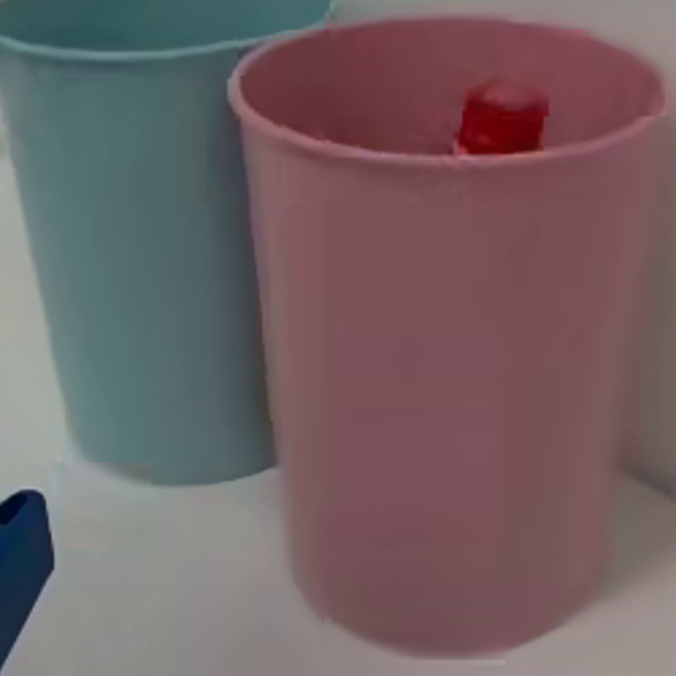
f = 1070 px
width (the pink bin at pixel (447, 385)) ... 14 centimetres
the pink bin at pixel (447, 385) length estimate ... 26 centimetres
the pink bin at pixel (447, 385) z-depth ... 37 centimetres
